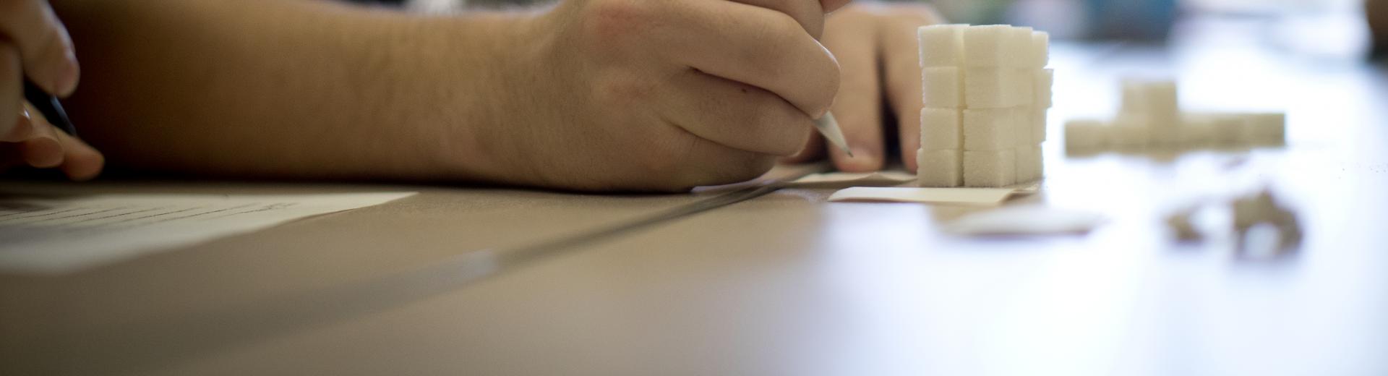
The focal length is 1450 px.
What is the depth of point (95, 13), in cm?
63.1
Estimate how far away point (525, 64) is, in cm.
55.2
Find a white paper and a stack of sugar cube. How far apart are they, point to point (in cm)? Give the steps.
White paper: pixel (927, 194), depth ≈ 49.2 cm
Stack of sugar cube: pixel (1170, 124), depth ≈ 66.7 cm
Offset in the image plane ≈ 14.3 cm
Depth offset = 66.7 − 49.2 = 17.5 cm
Total distance = √(offset in the image plane² + depth offset²) = √(14.3² + 17.5²) = 22.6 cm
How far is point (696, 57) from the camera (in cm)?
49.6
